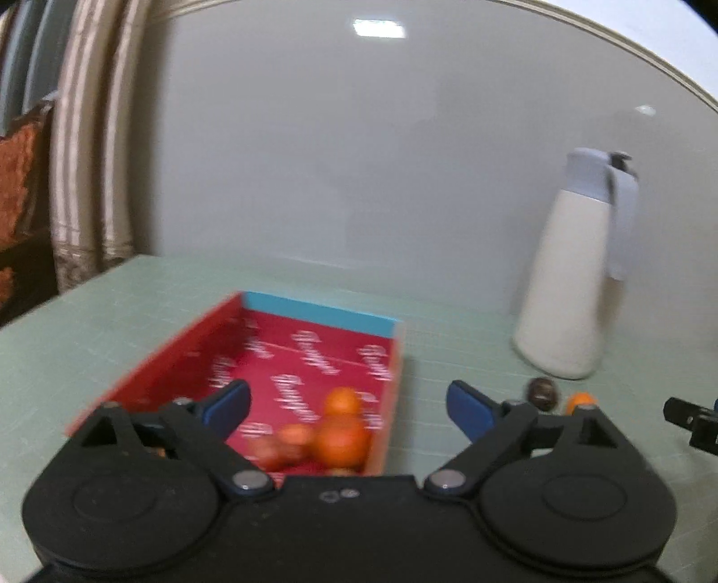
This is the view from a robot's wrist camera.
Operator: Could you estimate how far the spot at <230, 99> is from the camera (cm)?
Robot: 47.9 cm
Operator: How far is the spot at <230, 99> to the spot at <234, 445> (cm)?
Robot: 54.7 cm
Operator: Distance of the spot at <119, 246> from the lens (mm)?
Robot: 540 mm
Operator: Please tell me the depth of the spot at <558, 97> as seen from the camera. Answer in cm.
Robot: 37.2 cm
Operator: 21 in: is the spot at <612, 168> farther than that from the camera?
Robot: No
